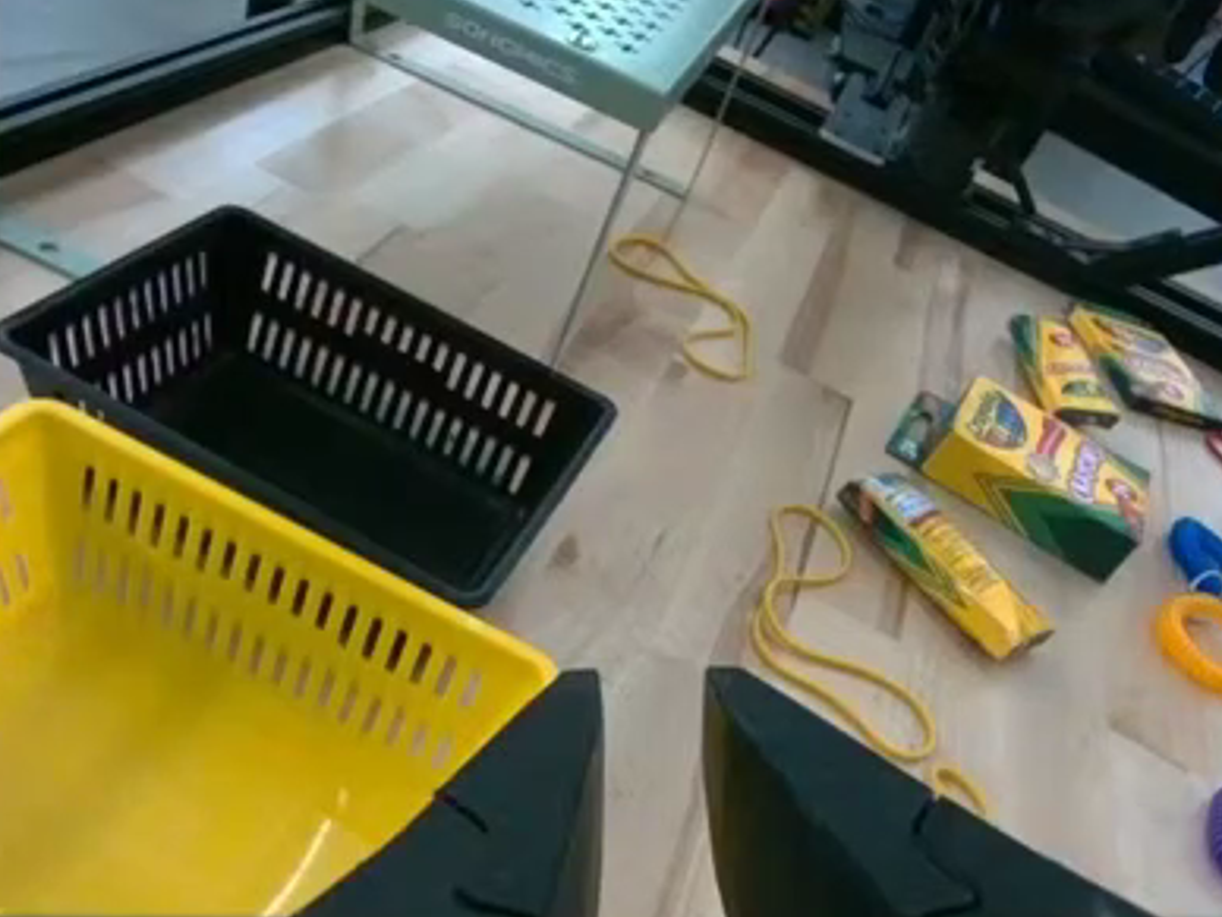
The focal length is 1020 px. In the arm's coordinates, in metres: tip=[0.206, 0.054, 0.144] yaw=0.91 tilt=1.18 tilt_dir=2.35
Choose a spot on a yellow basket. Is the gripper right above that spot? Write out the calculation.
Yellow basket: at (64, 701)
Going straight down, the gripper lands: below the picture
Error right in the picture ~ -0.096 m
Error up in the picture ~ 0.090 m
Picture right, in the arm's axes = (cos(yaw), sin(yaw)) = (cos(0.91), sin(0.91)) = (0.614, 0.790)
Picture up, in the arm's axes = (-sin(yaw), cos(yaw)) = (-0.790, 0.614)
Move = error right * picture right + error up * picture up = -0.096 * (0.614, 0.790) + 0.090 * (-0.790, 0.614) = (-0.130, -0.021) m
New position = tip + move = (0.206, 0.054) + (-0.130, -0.021) = (0.076, 0.033) m
Distance to move = sqrt((-0.130)**2 + (-0.021)**2) = 0.132 m
Lined up (within 0.02 m)? 0.132 >= 0.02, so no
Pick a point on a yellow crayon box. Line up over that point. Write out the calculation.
Yellow crayon box: at (918, 537)
Going straight down, the gripper lands: below the picture
Error right in the picture ~ 0.182 m
Error up in the picture ~ 0.228 m
Picture right, in the arm's axes = (cos(yaw), sin(yaw)) = (cos(0.91), sin(0.91)) = (0.614, 0.790)
Picture up, in the arm's axes = (-sin(yaw), cos(yaw)) = (-0.790, 0.614)
Move = error right * picture right + error up * picture up = 0.182 * (0.614, 0.790) + 0.228 * (-0.790, 0.614) = (-0.068, 0.284) m
New position = tip + move = (0.206, 0.054) + (-0.068, 0.284) = (0.138, 0.338) m
Distance to move = sqrt((-0.068)**2 + 0.284**2) = 0.292 m
Lined up before moving (within 0.02 m)? 0.292 >= 0.02, so no
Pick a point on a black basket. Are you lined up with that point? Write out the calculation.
Black basket: at (231, 345)
Going straight down, the gripper lands: below the picture
Error right in the picture ~ -0.091 m
Error up in the picture ~ 0.239 m
Picture right, in the arm's axes = (cos(yaw), sin(yaw)) = (cos(0.91), sin(0.91)) = (0.614, 0.790)
Picture up, in the arm's axes = (-sin(yaw), cos(yaw)) = (-0.790, 0.614)
Move = error right * picture right + error up * picture up = -0.091 * (0.614, 0.790) + 0.239 * (-0.790, 0.614) = (-0.245, 0.075) m
New position = tip + move = (0.206, 0.054) + (-0.245, 0.075) = (-0.039, 0.129) m
Distance to move = sqrt((-0.245)**2 + 0.075**2) = 0.256 m
Lined up (within 0.02 m)? 0.256 >= 0.02, so no
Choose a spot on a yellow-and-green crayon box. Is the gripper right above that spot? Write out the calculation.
Yellow-and-green crayon box: at (987, 449)
Going straight down, the gripper lands: below the picture
Error right in the picture ~ 0.232 m
Error up in the picture ~ 0.293 m
Picture right, in the arm's axes = (cos(yaw), sin(yaw)) = (cos(0.91), sin(0.91)) = (0.614, 0.790)
Picture up, in the arm's axes = (-sin(yaw), cos(yaw)) = (-0.790, 0.614)
Move = error right * picture right + error up * picture up = 0.232 * (0.614, 0.790) + 0.293 * (-0.790, 0.614) = (-0.089, 0.363) m
New position = tip + move = (0.206, 0.054) + (-0.089, 0.363) = (0.117, 0.417) m
Distance to move = sqrt((-0.089)**2 + 0.363**2) = 0.374 m
Lined up (within 0.02 m)? 0.374 >= 0.02, so no
